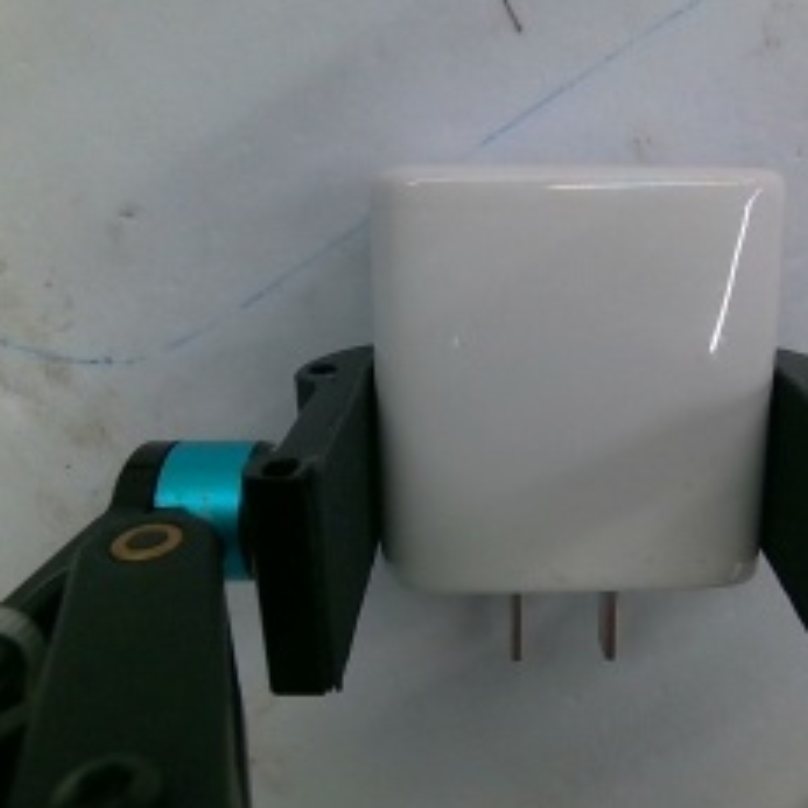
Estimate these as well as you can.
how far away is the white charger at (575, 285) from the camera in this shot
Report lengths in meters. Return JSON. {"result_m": 0.082}
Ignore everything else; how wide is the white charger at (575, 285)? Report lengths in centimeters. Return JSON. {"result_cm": 4.4}
